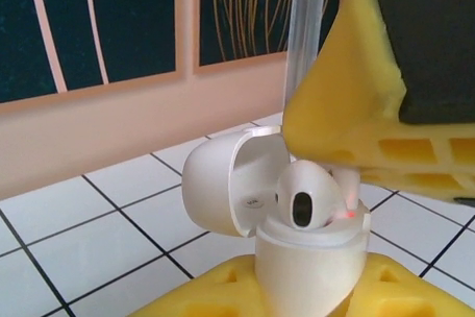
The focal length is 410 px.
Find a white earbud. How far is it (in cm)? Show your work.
Pixel: (310, 199)
Endpoints: (305, 160), (315, 228)
Size in the image = √((315 − 305)² + (228 − 160)²) = 69 px
Actual size ≈ 1.3 cm
Distance = focal length × actual size / size in the image = 410 × 1.3 / 69 = 7.7 cm
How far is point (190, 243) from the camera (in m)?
0.442
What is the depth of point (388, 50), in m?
0.070
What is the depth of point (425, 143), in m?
0.078
